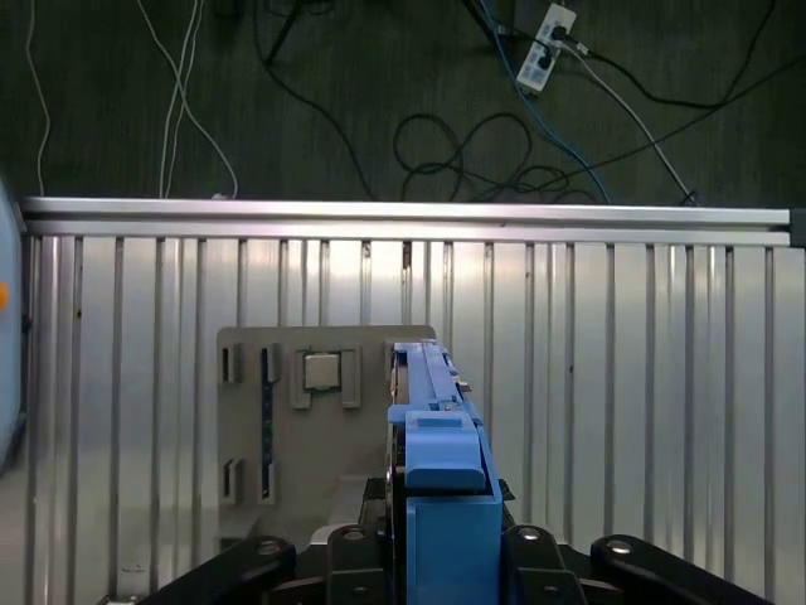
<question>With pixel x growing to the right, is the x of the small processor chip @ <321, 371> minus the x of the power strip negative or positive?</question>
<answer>negative</answer>
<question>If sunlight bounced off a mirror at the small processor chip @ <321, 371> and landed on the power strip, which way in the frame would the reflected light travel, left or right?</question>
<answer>right</answer>
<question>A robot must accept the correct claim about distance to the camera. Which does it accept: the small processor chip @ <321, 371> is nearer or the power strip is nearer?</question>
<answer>the small processor chip is nearer</answer>
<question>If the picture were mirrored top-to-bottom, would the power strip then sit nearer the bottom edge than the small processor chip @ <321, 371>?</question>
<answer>yes</answer>
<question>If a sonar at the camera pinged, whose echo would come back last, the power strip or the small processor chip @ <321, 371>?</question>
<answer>the power strip</answer>
